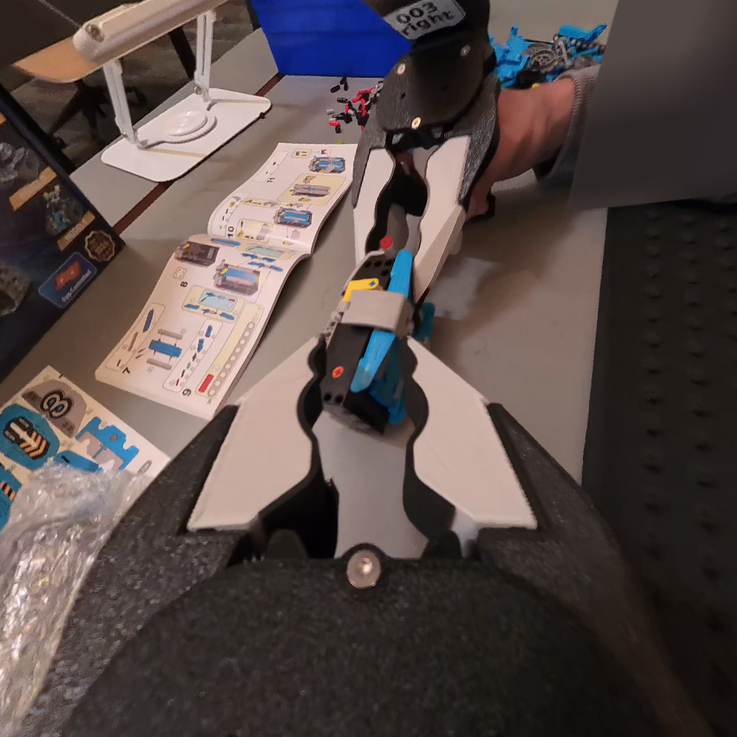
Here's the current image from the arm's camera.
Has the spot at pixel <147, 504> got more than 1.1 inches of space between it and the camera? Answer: yep
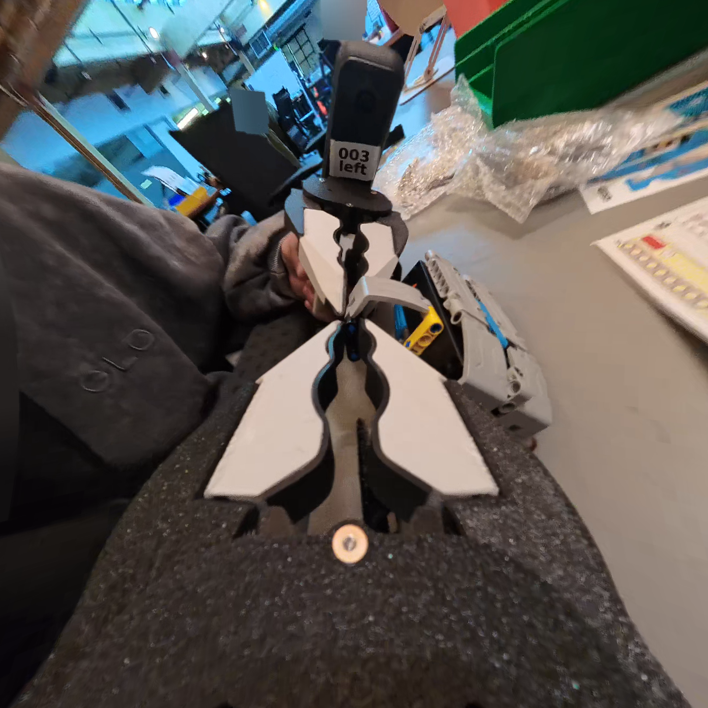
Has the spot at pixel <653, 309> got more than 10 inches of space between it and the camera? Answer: nope
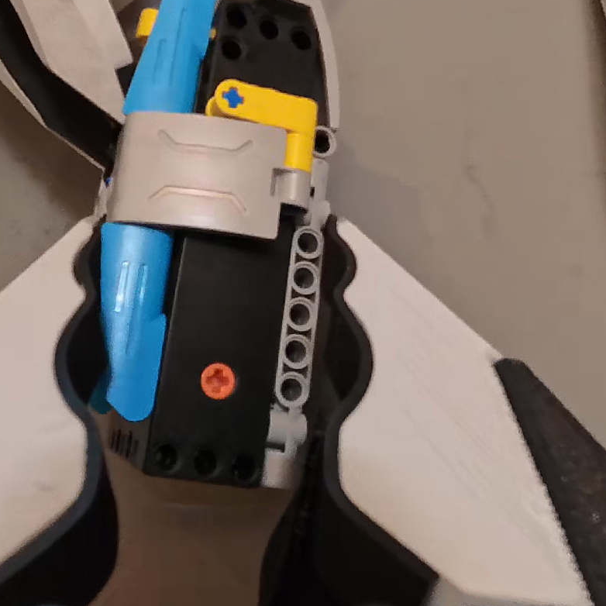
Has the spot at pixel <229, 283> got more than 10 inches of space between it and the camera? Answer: nope
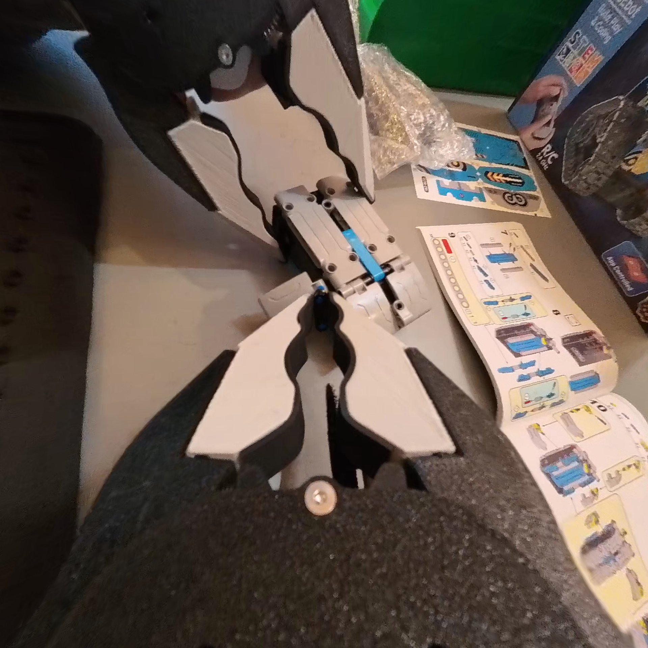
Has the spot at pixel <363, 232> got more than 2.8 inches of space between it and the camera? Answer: yep
